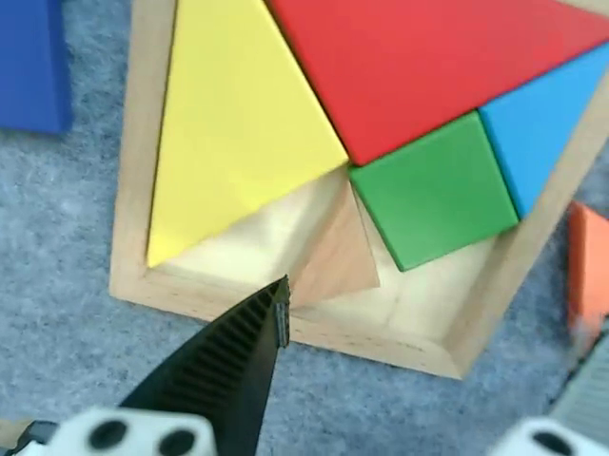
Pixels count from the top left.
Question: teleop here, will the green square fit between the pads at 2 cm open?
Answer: No

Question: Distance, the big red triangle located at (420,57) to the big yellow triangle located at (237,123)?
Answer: 4.8 cm

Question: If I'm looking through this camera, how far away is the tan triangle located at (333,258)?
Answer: 12.9 cm

